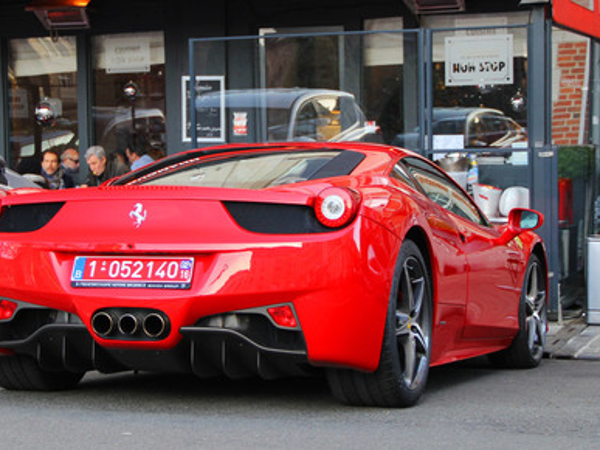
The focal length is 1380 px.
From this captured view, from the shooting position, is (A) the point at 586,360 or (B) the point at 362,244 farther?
(A) the point at 586,360

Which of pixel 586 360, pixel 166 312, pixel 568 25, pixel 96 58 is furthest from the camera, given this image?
pixel 96 58

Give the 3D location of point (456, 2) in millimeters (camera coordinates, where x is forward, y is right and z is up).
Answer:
(14052, 1587, 2258)

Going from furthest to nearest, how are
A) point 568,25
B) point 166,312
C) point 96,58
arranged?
point 96,58 > point 568,25 > point 166,312

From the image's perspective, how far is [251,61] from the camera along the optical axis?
12.6 metres

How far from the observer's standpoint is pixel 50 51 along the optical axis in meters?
16.2

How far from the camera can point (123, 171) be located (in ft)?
49.2

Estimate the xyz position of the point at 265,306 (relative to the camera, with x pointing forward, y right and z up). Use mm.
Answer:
(5719, -141, -337)

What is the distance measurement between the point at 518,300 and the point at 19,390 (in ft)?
9.63

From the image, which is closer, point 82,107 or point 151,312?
point 151,312

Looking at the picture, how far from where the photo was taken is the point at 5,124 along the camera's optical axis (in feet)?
53.6

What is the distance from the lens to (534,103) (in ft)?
36.6

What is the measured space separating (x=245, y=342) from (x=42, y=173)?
10376 mm

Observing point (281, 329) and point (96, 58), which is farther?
point (96, 58)

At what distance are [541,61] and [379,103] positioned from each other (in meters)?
1.65

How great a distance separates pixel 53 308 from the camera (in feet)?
19.6

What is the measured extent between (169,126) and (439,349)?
9197 millimetres

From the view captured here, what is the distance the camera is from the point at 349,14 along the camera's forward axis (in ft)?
48.4

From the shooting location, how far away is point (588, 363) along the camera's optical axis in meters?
8.68

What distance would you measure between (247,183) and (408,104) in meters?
5.89

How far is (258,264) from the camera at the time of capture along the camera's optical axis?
224 inches

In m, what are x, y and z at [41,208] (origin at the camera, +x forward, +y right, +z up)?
(6.15, -1.16, 0.07)

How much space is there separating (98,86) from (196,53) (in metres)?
3.60
